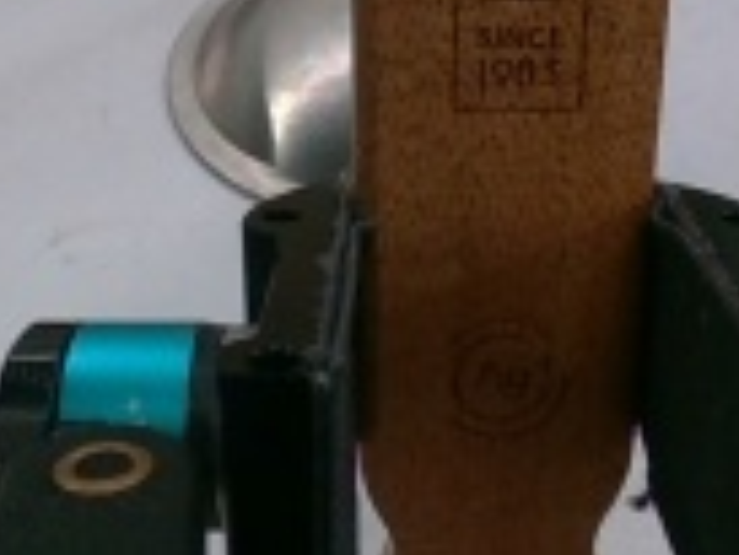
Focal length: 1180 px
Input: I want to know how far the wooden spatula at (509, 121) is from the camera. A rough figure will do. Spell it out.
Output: nine centimetres
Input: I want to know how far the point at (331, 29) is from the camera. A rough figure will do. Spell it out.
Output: thirty-seven centimetres
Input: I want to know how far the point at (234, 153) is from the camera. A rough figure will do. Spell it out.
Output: thirty-four centimetres
